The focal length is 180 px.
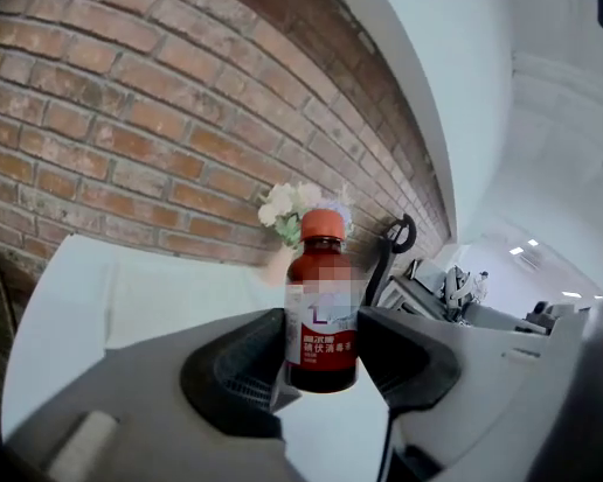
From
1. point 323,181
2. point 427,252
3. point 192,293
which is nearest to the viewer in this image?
point 192,293

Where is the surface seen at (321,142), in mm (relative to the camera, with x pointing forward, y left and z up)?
(405, -49, 250)

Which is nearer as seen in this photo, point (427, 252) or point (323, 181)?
point (323, 181)

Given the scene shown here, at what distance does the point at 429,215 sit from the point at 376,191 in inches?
30.86

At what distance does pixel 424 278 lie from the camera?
1492 mm

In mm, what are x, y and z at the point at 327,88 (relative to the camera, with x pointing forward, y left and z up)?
(320, -54, 357)

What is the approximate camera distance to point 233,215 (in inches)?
16.30

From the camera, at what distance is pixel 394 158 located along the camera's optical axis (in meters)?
0.560

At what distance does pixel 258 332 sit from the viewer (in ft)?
0.245

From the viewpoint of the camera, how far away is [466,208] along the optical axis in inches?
45.00

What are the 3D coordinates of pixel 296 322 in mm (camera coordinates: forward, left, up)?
(90, 3, -43)

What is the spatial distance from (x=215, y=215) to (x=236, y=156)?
14.3cm

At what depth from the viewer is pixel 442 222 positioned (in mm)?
1379

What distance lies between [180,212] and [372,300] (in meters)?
0.670

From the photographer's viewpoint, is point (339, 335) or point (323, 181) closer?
point (339, 335)

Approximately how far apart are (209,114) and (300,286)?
355mm

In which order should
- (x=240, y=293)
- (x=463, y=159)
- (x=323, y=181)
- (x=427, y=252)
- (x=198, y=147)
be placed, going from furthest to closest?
(x=427, y=252), (x=463, y=159), (x=323, y=181), (x=240, y=293), (x=198, y=147)

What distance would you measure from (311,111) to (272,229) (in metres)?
0.321

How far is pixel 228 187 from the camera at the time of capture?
1.211 feet

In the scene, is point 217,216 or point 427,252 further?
point 427,252

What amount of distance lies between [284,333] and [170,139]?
0.370 m

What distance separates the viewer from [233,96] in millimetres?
262

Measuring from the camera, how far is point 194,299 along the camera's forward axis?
13.79 inches
